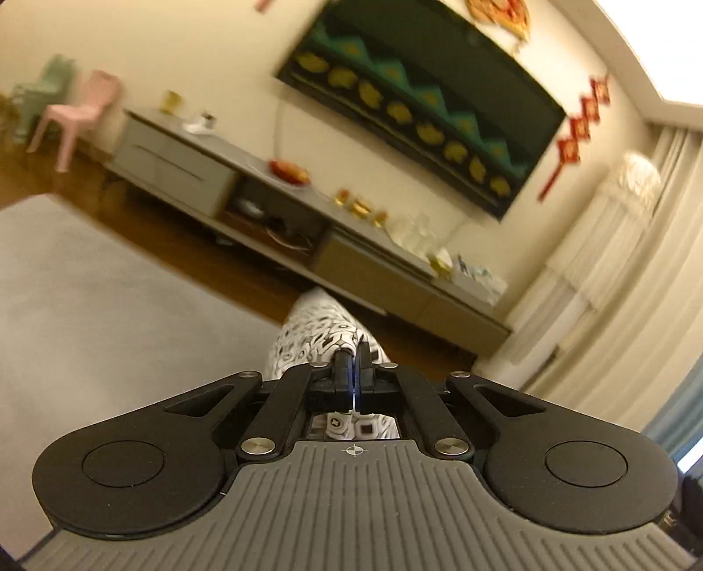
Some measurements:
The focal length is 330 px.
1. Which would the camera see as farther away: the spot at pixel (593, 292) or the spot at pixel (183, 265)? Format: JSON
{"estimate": "spot at pixel (593, 292)"}
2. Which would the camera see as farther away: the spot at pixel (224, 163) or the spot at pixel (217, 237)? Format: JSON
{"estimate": "spot at pixel (217, 237)"}
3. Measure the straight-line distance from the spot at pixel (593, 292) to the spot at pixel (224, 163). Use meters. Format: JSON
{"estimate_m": 2.11}
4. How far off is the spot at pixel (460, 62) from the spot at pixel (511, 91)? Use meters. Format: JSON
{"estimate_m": 0.34}
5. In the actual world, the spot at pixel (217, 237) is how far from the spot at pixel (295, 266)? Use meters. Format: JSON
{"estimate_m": 0.50}
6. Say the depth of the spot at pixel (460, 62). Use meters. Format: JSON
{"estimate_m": 1.41}
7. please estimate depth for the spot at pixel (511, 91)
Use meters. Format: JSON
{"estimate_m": 1.48}
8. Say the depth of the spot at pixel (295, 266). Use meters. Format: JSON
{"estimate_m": 1.51}
